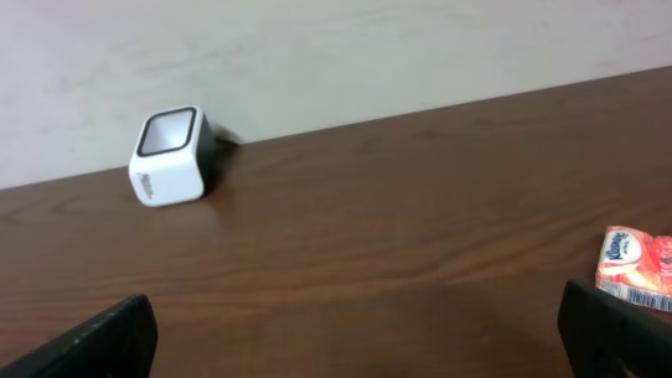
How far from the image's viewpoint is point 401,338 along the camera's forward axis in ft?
0.922

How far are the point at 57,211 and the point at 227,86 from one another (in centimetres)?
29.2

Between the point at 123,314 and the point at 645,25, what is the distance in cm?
67.2

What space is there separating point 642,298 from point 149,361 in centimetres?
29.1

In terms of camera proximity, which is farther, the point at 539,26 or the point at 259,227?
the point at 539,26

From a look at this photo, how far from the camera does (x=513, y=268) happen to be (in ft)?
1.016

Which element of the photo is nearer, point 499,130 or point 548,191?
point 548,191

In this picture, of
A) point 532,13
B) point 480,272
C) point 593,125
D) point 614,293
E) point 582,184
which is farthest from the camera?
point 532,13

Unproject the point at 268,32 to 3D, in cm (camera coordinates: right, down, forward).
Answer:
(-9.1, -21.2, 54.2)

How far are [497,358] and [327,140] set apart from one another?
0.382 meters

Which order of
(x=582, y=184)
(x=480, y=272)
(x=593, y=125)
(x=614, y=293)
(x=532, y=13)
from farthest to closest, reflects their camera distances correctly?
(x=532, y=13) → (x=593, y=125) → (x=582, y=184) → (x=480, y=272) → (x=614, y=293)

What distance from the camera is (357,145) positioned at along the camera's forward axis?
1.775 feet

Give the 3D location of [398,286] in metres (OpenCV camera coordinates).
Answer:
(0.050, 0.078, 0.321)

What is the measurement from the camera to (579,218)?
338mm

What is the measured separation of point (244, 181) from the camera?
52.4 centimetres

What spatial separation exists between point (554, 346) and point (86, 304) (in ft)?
1.304

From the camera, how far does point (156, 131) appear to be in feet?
1.719

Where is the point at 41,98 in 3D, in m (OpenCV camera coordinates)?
(-0.439, -0.135, 0.606)

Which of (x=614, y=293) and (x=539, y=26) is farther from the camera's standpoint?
(x=539, y=26)

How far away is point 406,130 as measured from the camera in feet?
1.790

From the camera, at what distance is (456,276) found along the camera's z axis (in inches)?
12.41

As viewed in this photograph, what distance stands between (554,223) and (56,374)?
1.175 feet

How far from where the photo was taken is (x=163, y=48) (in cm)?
55.9
